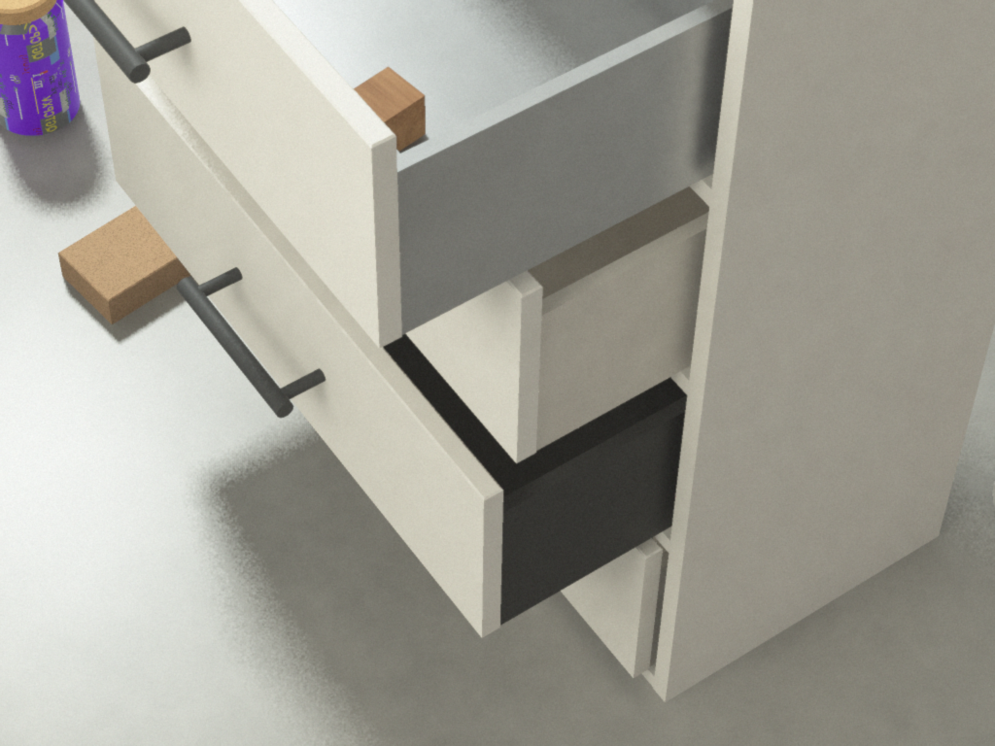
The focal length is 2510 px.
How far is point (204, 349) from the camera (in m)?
1.689
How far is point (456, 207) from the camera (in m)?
1.077
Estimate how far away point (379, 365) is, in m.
1.313
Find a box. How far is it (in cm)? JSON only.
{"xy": [121, 265], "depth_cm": 170.0}
